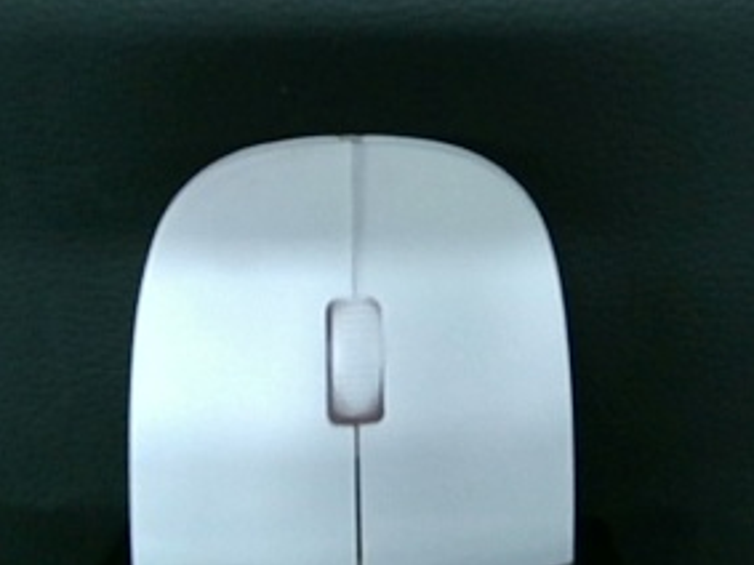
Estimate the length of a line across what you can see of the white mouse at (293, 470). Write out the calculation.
Physical span ≈ 5.6 cm
Endpoints: (131, 470), (571, 470)
Apparent span = 571 − 131 = 440 px
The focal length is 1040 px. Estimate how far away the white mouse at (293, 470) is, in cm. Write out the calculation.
Depth = focal length × physical span ÷ apparent span = 1040 × 5.6 ÷ 440 = 13.2 cm
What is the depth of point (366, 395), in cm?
12.9
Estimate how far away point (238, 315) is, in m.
0.13
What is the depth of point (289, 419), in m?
0.13
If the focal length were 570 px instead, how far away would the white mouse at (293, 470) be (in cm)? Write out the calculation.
Depth = focal length × physical span ÷ apparent span = 570 × 5.6 ÷ 440 = 7.3 cm
